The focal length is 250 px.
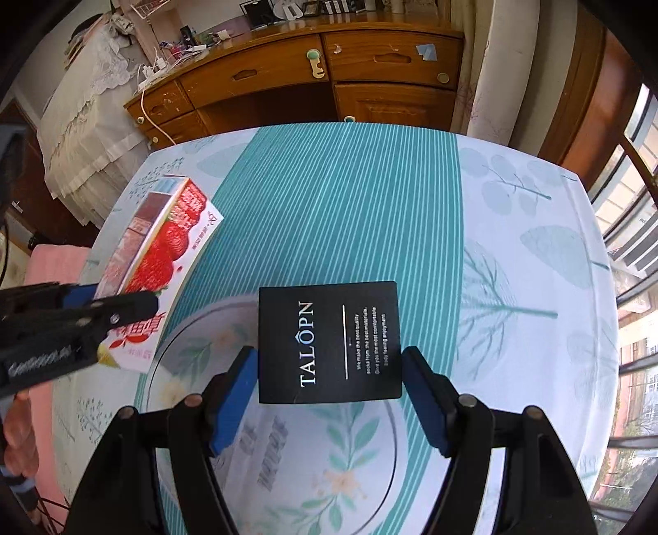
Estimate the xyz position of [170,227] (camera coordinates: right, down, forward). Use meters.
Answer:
(-0.114, -0.039, 0.151)

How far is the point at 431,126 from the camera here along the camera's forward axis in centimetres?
59.5

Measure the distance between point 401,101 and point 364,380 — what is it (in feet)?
2.354

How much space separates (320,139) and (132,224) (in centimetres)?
20.8

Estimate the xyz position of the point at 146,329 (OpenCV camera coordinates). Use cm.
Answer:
(-13.6, 3.4, 14.8)

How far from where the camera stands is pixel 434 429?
0.072 metres

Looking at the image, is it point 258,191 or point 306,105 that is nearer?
point 258,191

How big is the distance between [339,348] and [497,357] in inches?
4.44

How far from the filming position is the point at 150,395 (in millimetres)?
163

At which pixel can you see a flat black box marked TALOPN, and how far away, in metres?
[329,342], 0.120 metres

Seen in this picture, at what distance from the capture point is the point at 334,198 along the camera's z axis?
0.685 feet

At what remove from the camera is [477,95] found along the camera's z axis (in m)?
0.360

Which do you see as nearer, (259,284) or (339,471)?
(339,471)

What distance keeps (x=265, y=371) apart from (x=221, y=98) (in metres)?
0.866

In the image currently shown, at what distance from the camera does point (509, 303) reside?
0.492 feet

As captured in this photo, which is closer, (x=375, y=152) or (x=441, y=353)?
(x=441, y=353)

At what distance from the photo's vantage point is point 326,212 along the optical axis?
0.204 meters

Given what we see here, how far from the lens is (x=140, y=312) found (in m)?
0.120
